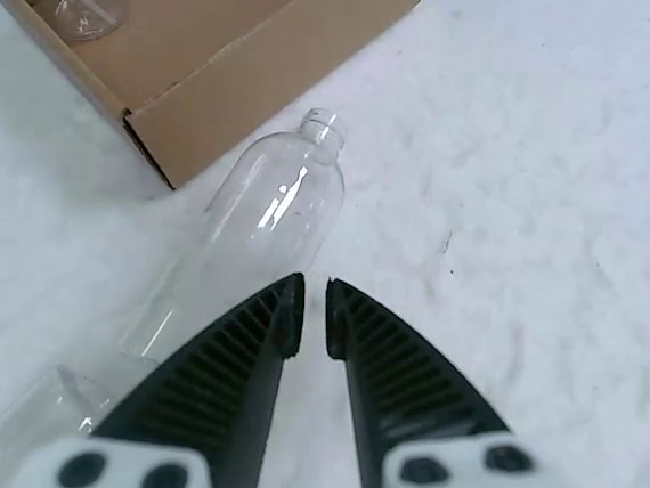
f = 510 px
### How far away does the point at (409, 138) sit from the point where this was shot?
about 224 mm

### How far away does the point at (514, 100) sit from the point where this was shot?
about 228 mm

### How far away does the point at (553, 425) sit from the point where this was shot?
about 171 mm

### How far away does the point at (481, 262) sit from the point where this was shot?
about 197 mm

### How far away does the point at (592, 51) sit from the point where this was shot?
about 236 mm

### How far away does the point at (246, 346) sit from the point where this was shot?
about 114 mm

